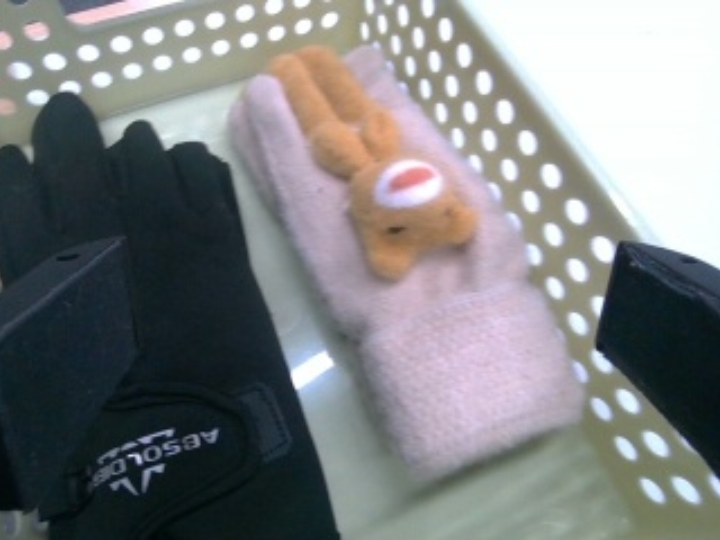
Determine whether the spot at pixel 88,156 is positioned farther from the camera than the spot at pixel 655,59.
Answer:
no
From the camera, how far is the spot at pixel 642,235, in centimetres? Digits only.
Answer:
15.0
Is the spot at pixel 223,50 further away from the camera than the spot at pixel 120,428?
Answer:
yes
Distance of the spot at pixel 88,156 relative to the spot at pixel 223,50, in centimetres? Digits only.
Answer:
8.9
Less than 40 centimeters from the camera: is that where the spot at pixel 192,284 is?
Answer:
yes
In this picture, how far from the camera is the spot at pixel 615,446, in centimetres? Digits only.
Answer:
18.3
